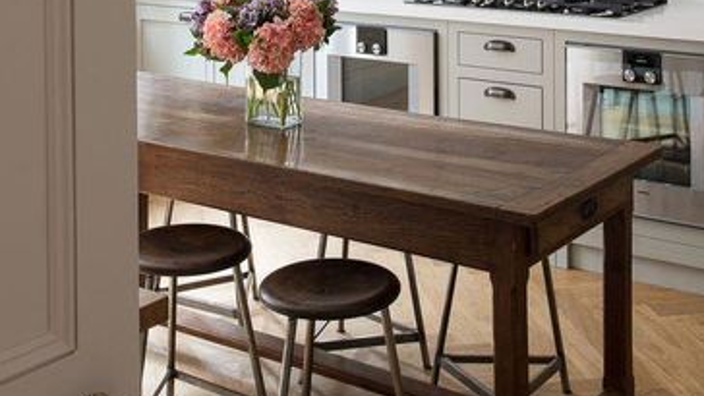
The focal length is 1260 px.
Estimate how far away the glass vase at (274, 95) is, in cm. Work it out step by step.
Edges: (288, 70), (288, 130)
Real size: about 16.8 cm
Apparent size = 130 - 70 = 60 px
Depth = focal length * real size / apparent size = 1260 * 16.8 / 60 = 352.8 cm
